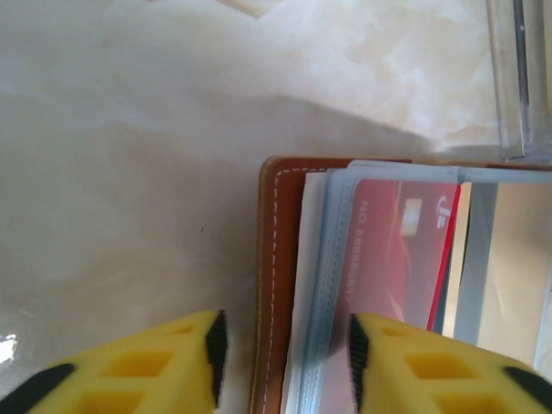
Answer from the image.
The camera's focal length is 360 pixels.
the red card @ <392, 258> forward distance from tips along the tool axis: 1.4 centimeters
the red card @ <392, 258> lateral position vs fingertips: 2.9 centimeters right
